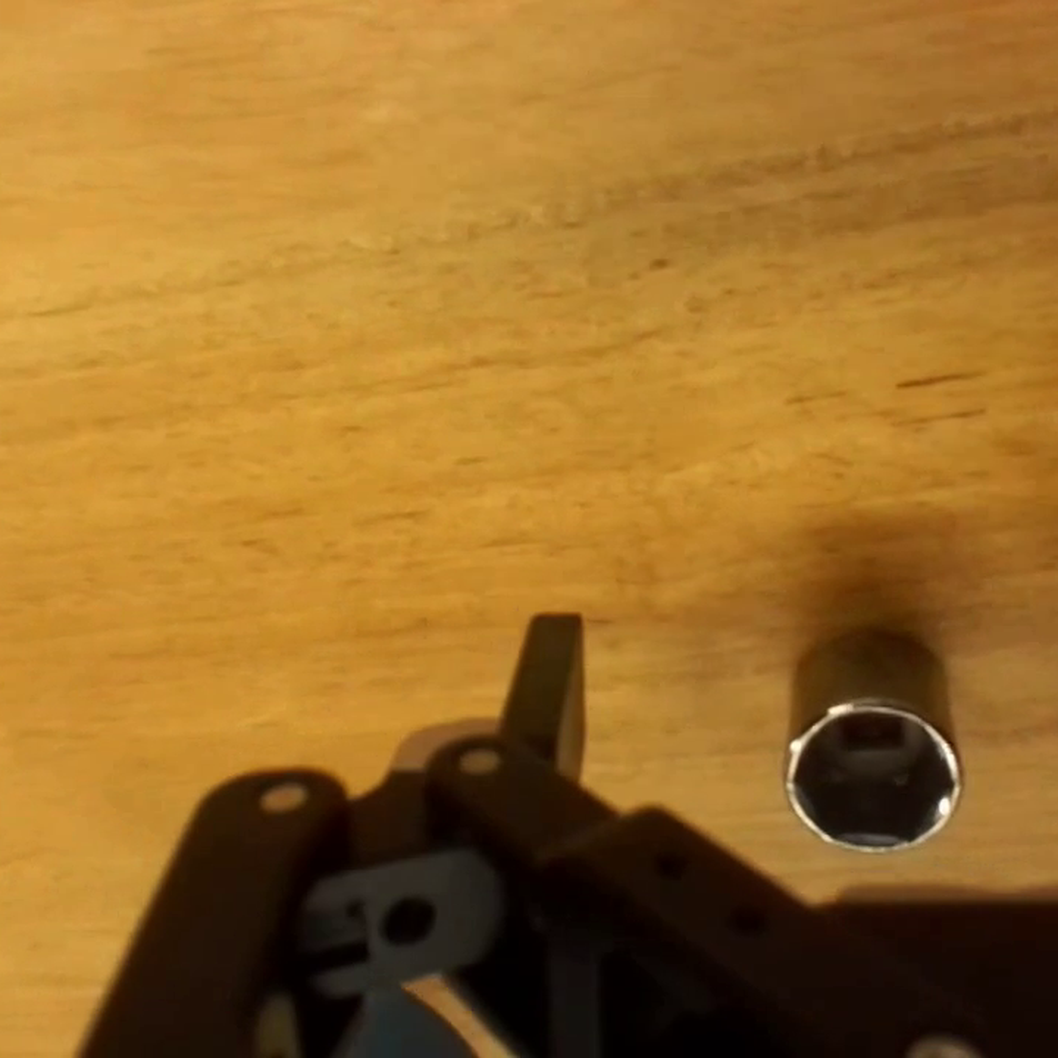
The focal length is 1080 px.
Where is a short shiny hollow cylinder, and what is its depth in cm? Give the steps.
Pixel: (873, 772)
Endpoints: (873, 631), (873, 851)
Size in the image = 851 - 631 = 220 px
Real size ≈ 3.7 cm
Distance = focal length * real size / size in the image = 1080 * 3.7 / 220 = 18.2 cm
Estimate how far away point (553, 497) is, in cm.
18.7
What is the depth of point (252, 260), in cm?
18.1
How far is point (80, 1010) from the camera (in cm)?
24.3
